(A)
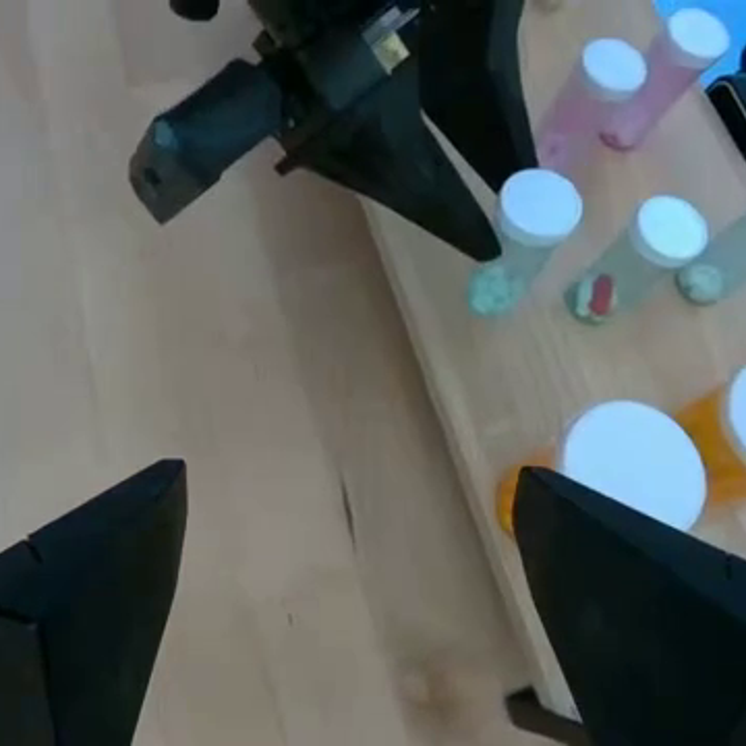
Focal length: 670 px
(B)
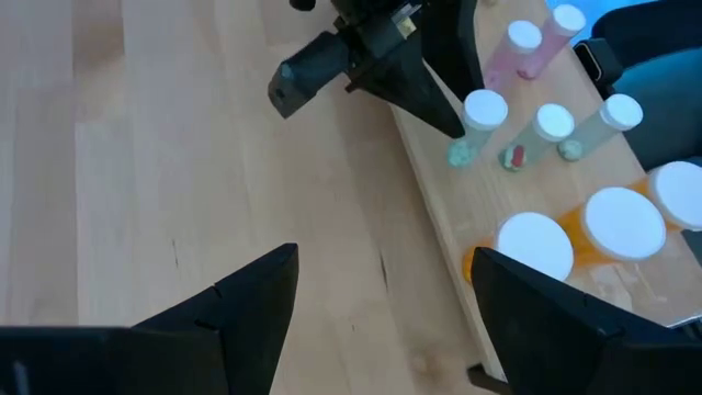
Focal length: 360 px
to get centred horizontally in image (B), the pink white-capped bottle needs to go left.
